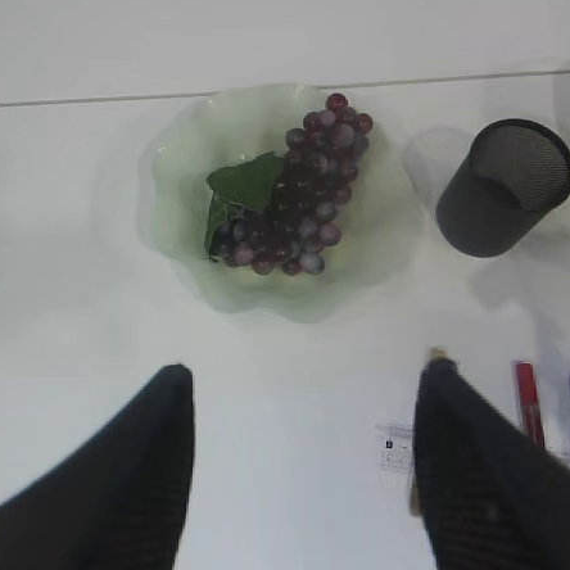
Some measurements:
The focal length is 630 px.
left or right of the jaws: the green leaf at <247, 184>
left
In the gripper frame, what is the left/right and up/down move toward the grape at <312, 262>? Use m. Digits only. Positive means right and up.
(0.010, -0.133)
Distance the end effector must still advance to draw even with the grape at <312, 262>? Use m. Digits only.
0.383
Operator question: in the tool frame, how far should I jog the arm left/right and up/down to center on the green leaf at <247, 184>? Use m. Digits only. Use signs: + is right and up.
(-0.044, -0.071)
